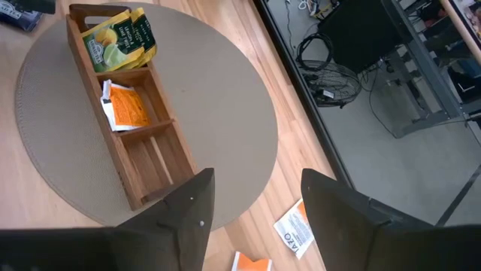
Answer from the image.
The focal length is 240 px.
Input: Is the yellow-green sachet at 120,38 left or right of the gripper, and by how much?
(a) right by 0.158 m (b) left by 0.158 m
Output: b
Input: What up/down adjustment of the end effector, in its own frame, centers it on the yellow-green sachet at 120,38?
(a) down by 0.065 m (b) up by 0.065 m
Output: b
